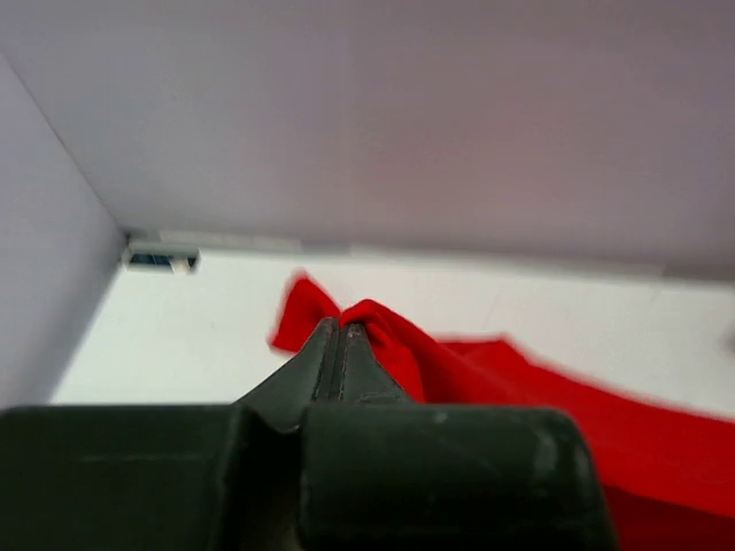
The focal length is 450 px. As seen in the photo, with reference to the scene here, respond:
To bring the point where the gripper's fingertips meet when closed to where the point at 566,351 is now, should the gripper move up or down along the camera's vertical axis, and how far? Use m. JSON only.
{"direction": "down", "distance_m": 0.075}

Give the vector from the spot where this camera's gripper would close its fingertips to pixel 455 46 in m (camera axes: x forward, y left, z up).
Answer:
(0.289, -0.100, 0.245)

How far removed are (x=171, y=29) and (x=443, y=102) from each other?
291 millimetres

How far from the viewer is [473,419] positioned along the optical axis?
3.4cm

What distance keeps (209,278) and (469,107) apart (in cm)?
42.0

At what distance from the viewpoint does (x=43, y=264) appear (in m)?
0.567

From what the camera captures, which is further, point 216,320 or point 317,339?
point 216,320

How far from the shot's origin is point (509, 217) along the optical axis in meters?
0.611

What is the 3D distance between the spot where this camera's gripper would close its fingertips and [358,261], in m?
0.523

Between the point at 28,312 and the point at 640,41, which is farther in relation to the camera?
the point at 28,312

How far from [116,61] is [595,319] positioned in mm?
661

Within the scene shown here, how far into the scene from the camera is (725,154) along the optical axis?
0.502m

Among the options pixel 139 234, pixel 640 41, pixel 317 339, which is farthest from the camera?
pixel 139 234

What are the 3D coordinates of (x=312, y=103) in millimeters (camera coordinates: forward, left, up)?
(504, 51, 197)

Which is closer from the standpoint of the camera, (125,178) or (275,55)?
(275,55)

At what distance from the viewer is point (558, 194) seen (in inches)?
22.49

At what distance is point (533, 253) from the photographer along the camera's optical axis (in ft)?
2.179

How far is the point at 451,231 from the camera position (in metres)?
0.646

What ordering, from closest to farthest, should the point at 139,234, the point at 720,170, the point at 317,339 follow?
the point at 317,339, the point at 720,170, the point at 139,234

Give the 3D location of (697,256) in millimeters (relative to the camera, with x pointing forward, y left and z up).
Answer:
(635, -483, 33)

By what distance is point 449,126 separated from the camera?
51.0cm

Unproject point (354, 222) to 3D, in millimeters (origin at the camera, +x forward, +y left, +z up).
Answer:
(650, 6, 83)

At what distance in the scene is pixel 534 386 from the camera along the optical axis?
1.744 feet

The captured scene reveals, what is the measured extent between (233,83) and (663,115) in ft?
1.520

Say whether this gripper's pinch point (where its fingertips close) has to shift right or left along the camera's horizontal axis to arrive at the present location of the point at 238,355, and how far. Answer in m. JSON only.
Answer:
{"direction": "left", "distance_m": 0.150}

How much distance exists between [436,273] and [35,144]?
0.541 metres
